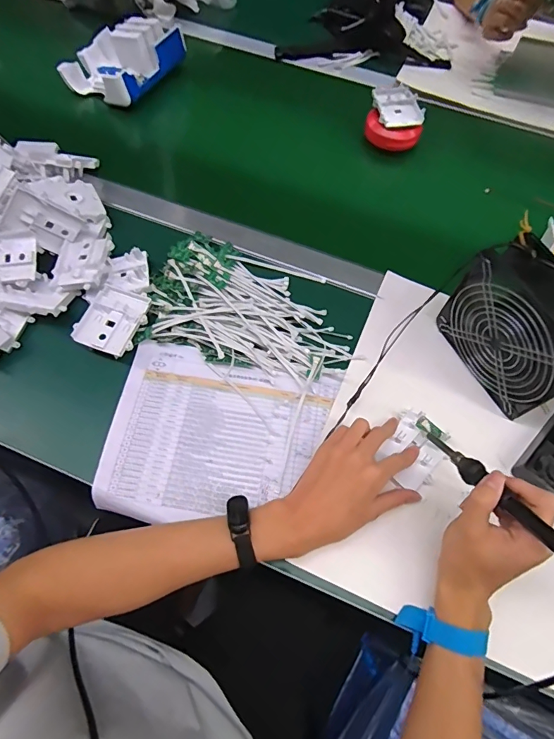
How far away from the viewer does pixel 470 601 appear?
364mm

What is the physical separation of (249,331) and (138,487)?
208 millimetres

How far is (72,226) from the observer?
21.17 inches

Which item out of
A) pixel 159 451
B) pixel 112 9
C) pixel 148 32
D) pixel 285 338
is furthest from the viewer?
pixel 112 9

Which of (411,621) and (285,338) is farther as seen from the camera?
(285,338)

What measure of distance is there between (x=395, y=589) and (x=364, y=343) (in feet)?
0.888

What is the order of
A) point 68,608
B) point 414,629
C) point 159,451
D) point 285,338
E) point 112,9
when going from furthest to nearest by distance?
point 112,9 > point 285,338 > point 159,451 > point 414,629 > point 68,608

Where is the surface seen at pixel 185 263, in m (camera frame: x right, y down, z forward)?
(-0.121, -0.140, 0.560)

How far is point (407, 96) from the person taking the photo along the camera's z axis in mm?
649

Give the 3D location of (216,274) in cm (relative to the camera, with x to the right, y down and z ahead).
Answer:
(-7.7, -12.0, 53.9)

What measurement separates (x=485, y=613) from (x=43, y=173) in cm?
73.9

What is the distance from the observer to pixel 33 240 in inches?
19.98

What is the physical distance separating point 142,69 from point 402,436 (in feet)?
2.311

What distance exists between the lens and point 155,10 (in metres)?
0.776

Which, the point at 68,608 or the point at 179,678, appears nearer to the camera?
the point at 68,608

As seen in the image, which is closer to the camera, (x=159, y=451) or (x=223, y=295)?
(x=159, y=451)

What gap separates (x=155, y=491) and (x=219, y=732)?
26.4 centimetres

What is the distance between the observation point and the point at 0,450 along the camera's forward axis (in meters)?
0.825

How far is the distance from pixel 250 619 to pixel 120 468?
1.239ft

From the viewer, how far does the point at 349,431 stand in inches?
17.03

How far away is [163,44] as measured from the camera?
2.268 ft

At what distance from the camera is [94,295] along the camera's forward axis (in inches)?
20.14

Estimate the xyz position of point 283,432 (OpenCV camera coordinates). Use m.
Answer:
(0.008, 0.071, 0.475)
